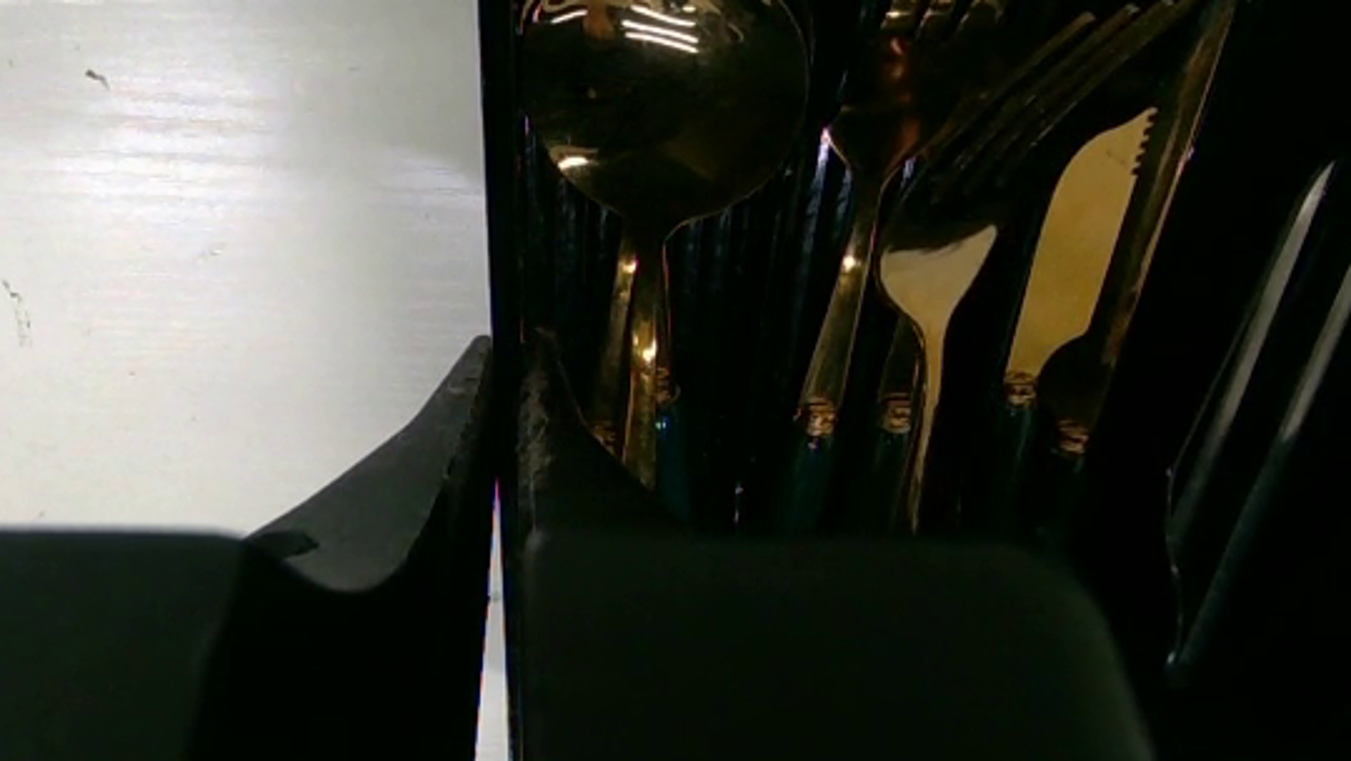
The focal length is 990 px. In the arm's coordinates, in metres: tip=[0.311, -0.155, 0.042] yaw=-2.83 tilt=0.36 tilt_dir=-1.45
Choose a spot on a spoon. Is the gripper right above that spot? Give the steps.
Spoon: at (664, 33)
Where the gripper would land: (506, 272)
Error right in the image ≈ 0.023 m
Error up in the image ≈ 0.044 m
Image right, in the arm's axes = (cos(yaw), sin(yaw)) = (cos(-2.83), sin(-2.83)) = (-0.952, -0.307)
Image up, in the arm's axes = (-sin(yaw), cos(yaw)) = (0.307, -0.952)
Move = error right × image right + error up × image up = 0.023 × (-0.952, -0.307) + 0.044 × (0.307, -0.952) = (-0.008, -0.049) m
New position = tip + move = (0.311, -0.155) + (-0.008, -0.049) = (0.303, -0.204) m
Length of the move = √((-0.008)² + (-0.049)²) = 0.050 m
Lined up (within 0.02 m)? 0.050 ≥ 0.02, so no
